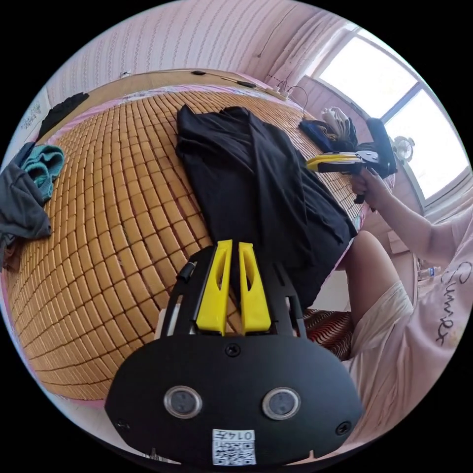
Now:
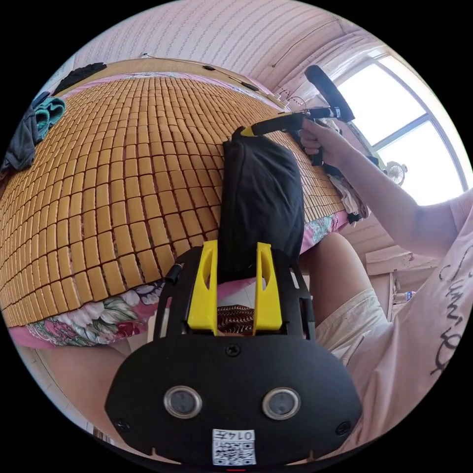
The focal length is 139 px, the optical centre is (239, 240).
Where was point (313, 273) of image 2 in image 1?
[350, 273]
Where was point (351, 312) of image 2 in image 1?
[385, 304]
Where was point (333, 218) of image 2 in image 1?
[361, 215]
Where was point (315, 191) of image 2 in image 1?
[342, 195]
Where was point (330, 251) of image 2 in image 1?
[363, 251]
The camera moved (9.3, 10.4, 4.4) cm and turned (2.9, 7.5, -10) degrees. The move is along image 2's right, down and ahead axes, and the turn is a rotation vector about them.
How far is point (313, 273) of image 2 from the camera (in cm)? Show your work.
Match in image 1: (350, 273)
Lens distortion: too large to triangulate
Estimated depth ≈ 43.8 cm
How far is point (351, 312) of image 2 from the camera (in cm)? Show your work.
Match in image 1: (385, 304)
Lens distortion: too large to triangulate
Estimated depth ≈ 23.8 cm
